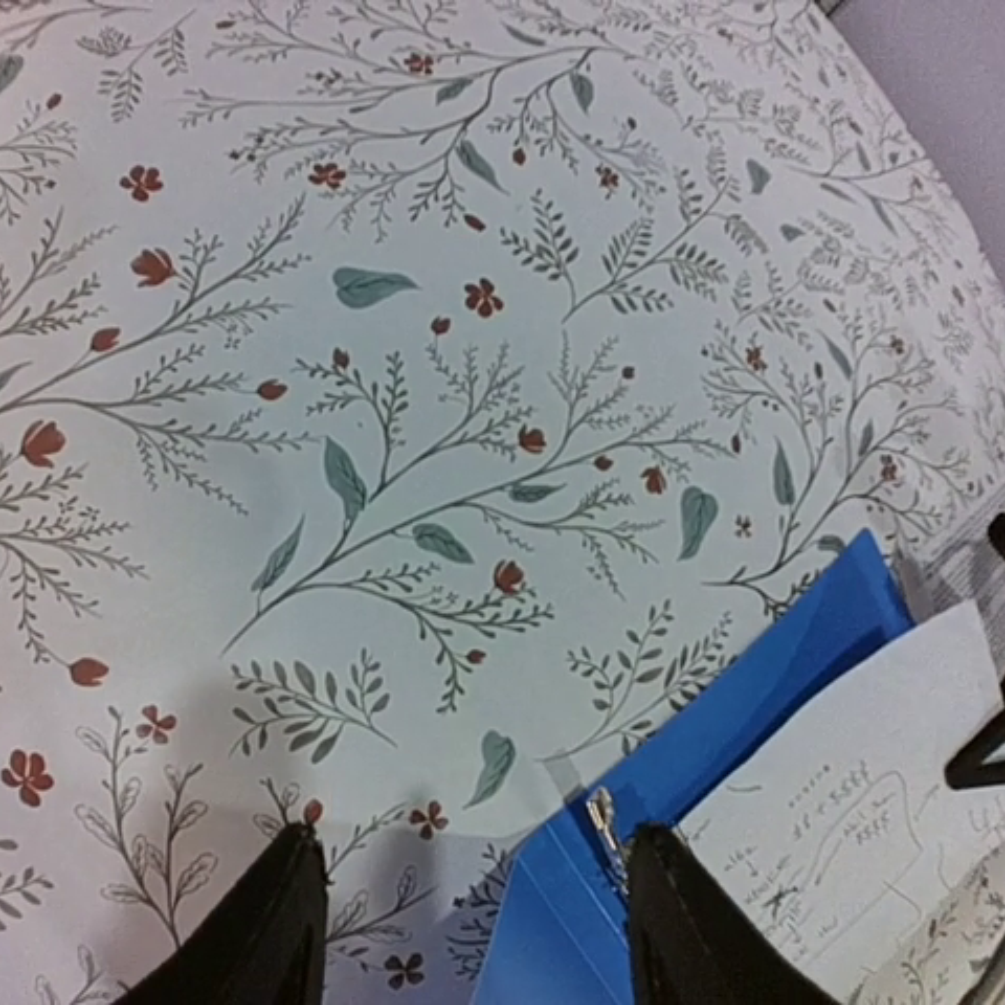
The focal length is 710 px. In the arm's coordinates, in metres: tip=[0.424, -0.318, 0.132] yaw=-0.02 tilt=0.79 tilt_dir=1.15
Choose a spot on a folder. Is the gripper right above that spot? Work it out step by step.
Folder: at (560, 932)
Spot straight below the gripper: (322, 766)
Gap right in the picture ~ 0.081 m
Gap up in the picture ~ -0.062 m
Picture right, in the arm's axes = (cos(yaw), sin(yaw)) = (cos(-0.02), sin(-0.02)) = (1.000, -0.020)
Picture up, in the arm's axes = (-sin(yaw), cos(yaw)) = (0.020, 1.000)
Move = gap right * picture right + gap up * picture up = 0.081 * (1.000, -0.020) + (-0.062) * (0.020, 1.000) = (0.080, -0.064) m
Target = tip + move = (0.424, -0.318) + (0.080, -0.064) = (0.504, -0.382) m
Distance to move = sqrt(0.080**2 + (-0.064)**2) = 0.102 m
Lined up (within 0.02 m)? 0.102 >= 0.02, so no
